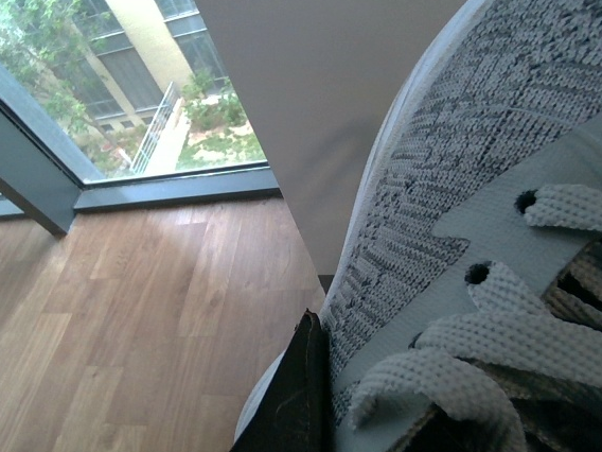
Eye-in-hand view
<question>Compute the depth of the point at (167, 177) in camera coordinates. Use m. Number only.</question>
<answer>1.362</answer>
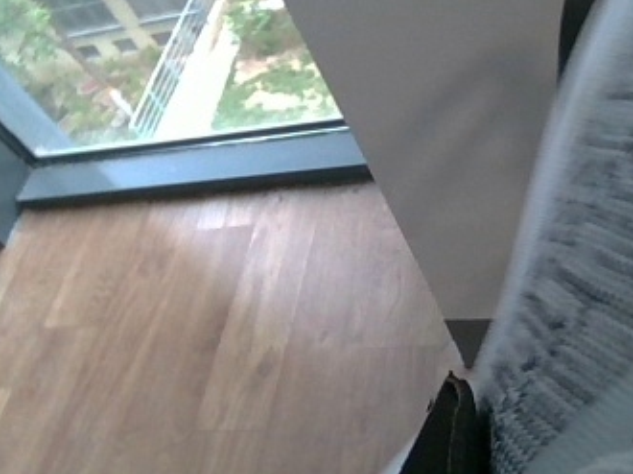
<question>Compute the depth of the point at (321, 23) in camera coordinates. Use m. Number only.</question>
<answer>0.596</answer>
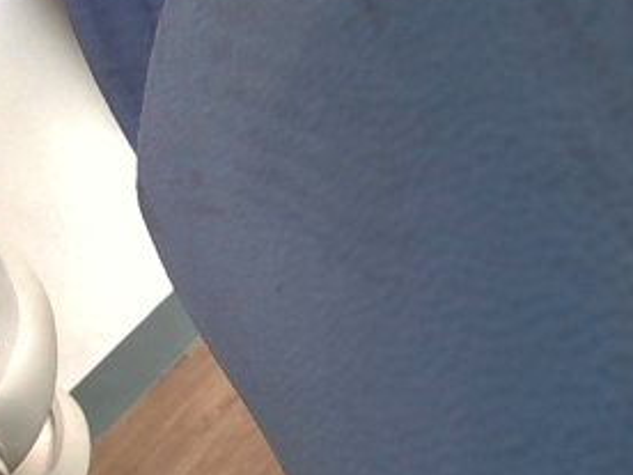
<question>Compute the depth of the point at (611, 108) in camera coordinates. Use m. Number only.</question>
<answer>0.071</answer>
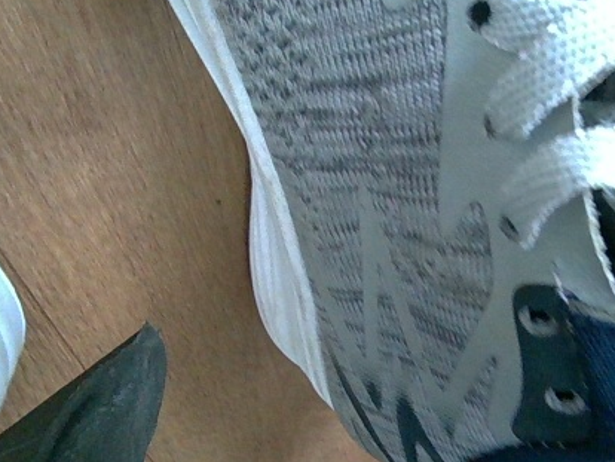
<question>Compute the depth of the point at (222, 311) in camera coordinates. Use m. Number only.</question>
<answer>0.196</answer>
